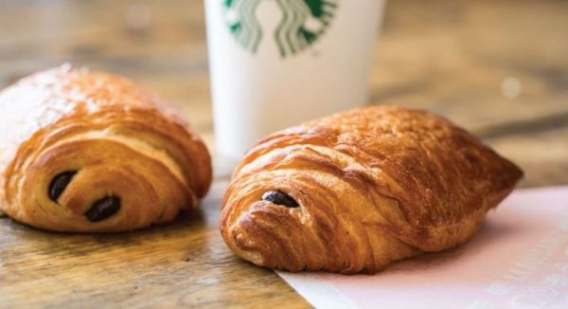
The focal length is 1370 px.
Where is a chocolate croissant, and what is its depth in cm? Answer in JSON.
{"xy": [363, 191], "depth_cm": 52.2}
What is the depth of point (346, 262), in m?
0.523
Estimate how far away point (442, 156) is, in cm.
54.8
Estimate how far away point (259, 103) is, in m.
0.658
